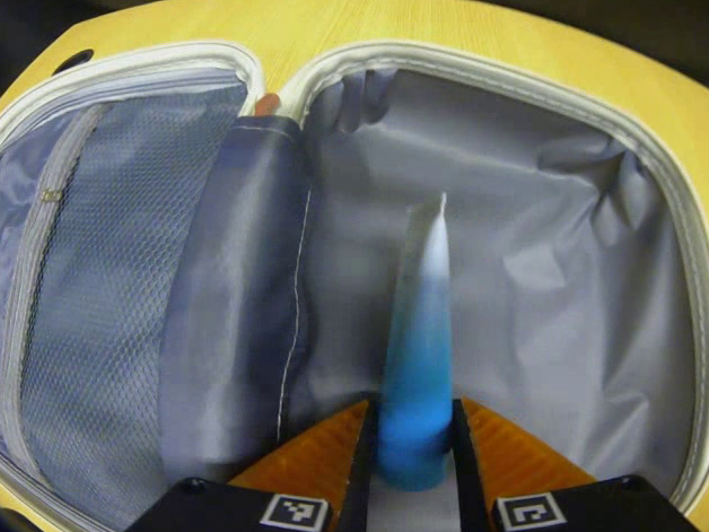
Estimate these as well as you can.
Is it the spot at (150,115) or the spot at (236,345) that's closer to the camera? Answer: The spot at (236,345)
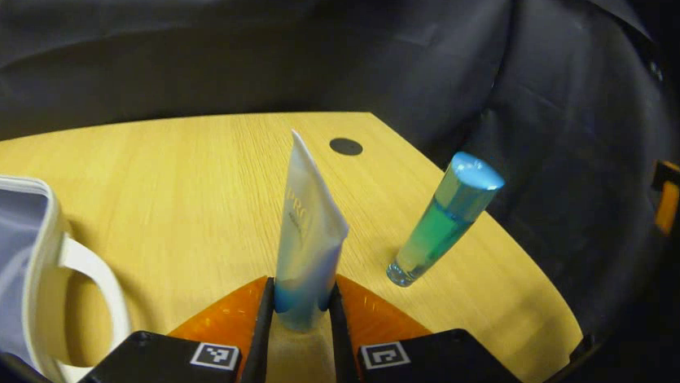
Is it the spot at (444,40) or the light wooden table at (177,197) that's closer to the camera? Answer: The light wooden table at (177,197)
